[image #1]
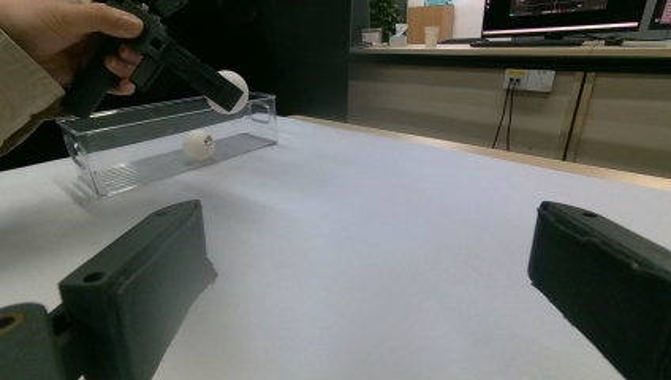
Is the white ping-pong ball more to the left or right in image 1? left
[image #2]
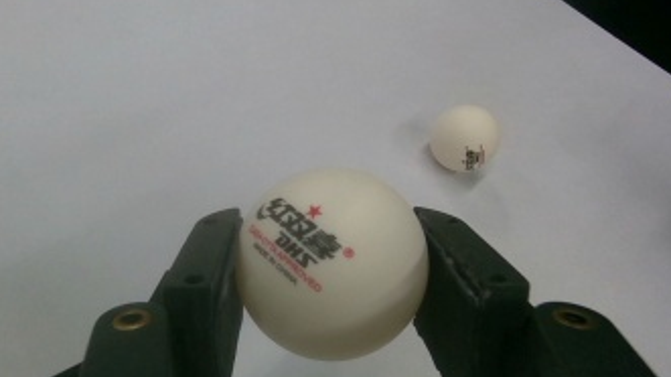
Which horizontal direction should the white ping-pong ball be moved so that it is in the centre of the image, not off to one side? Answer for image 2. left
